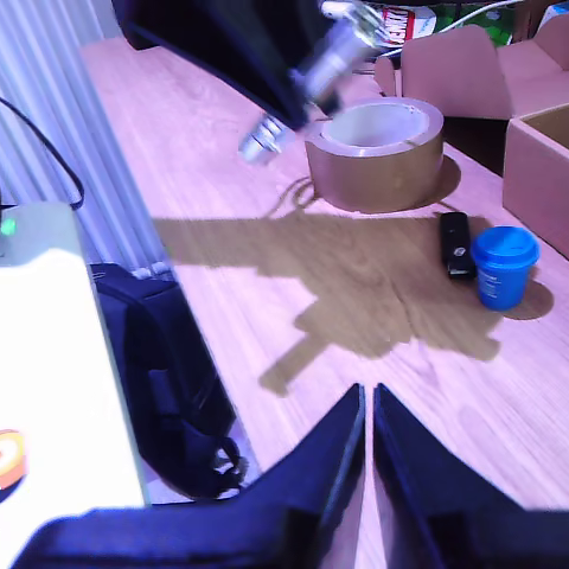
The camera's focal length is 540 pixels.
the roll at pixel [376, 151] width across (centimeters): 10.4
